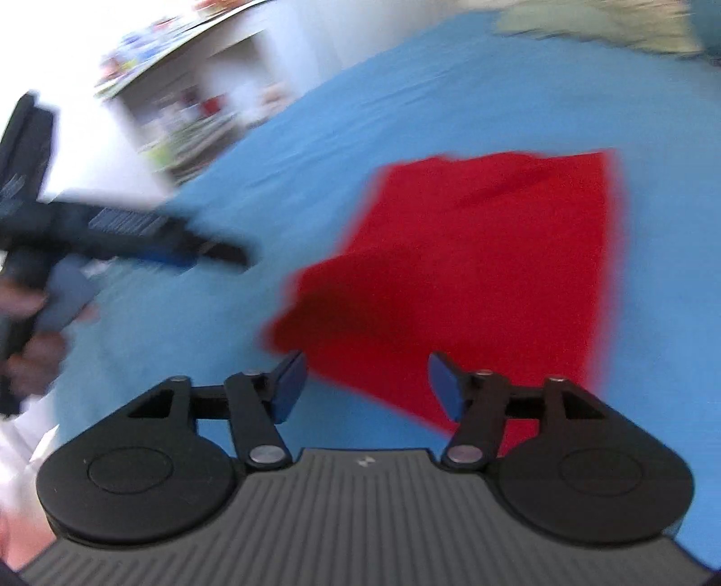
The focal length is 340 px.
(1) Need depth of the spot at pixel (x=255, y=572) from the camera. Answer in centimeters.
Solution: 3.3 centimeters
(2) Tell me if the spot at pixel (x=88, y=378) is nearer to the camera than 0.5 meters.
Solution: yes
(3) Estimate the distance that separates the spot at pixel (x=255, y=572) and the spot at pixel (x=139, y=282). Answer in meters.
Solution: 0.526 meters
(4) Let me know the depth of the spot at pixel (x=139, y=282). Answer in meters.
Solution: 0.435 meters
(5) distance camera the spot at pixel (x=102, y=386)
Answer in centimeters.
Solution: 30.1 centimeters
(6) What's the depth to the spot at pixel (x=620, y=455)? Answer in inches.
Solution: 1.9 inches
